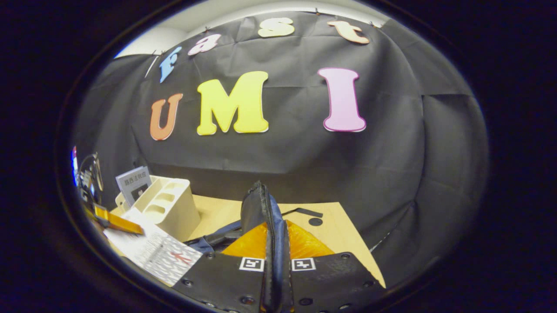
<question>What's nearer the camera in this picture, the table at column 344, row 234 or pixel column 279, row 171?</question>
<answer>The table at column 344, row 234 is nearer.</answer>
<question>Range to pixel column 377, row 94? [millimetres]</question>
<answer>Around 381 millimetres.</answer>
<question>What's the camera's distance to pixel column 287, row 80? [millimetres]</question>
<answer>Roughly 463 millimetres.</answer>
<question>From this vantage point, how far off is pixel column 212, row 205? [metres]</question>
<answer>Roughly 0.610 metres from the viewpoint.</answer>
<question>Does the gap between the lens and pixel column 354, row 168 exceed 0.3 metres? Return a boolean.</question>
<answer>true</answer>
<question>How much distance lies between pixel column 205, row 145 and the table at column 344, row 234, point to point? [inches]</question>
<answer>My estimate is 27.9 inches.</answer>
